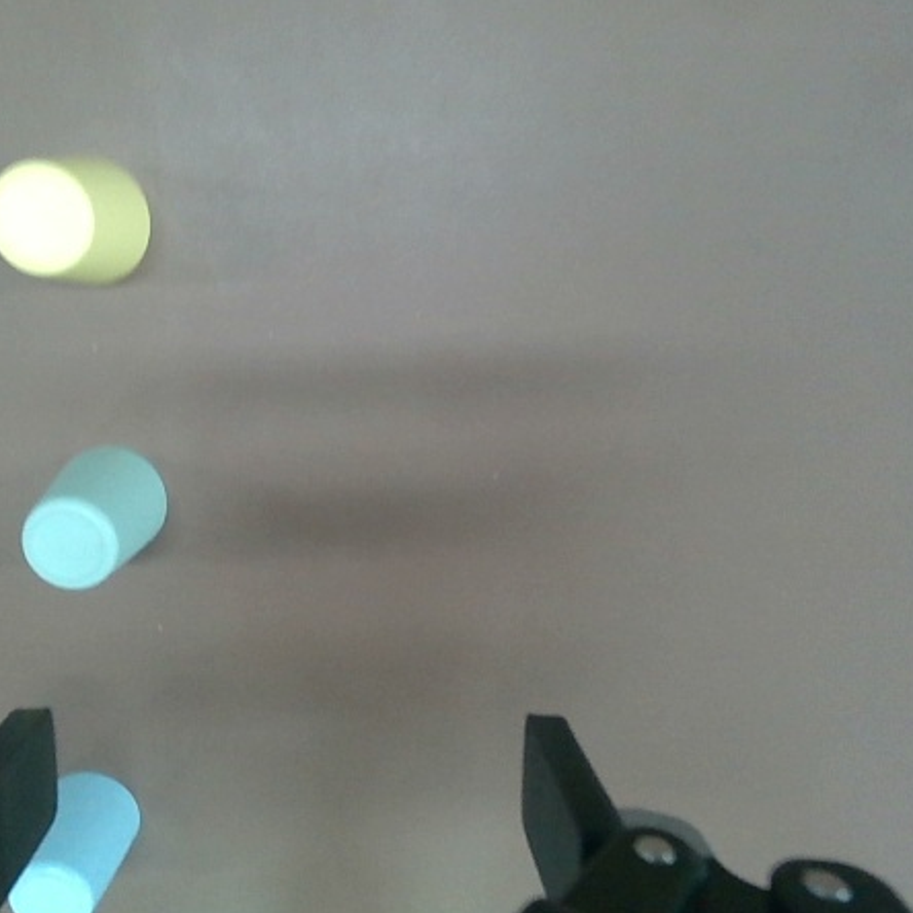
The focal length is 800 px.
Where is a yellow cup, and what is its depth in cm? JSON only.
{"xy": [68, 218], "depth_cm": 40.6}
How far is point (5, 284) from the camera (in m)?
0.497
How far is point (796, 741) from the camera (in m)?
0.572
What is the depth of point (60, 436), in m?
0.522
